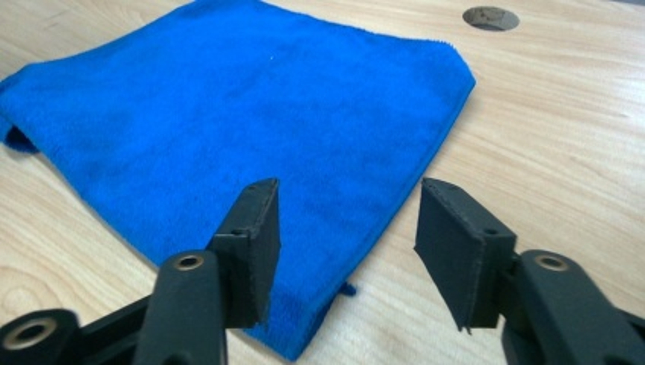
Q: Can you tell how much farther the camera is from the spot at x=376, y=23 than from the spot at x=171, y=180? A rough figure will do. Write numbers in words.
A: One hundred sixteen millimetres.
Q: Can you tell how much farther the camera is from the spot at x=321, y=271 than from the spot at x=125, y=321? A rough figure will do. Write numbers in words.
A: Ninety-four millimetres.
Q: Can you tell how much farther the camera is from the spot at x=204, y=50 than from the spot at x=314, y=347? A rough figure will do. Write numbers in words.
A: One hundred forty-eight millimetres.
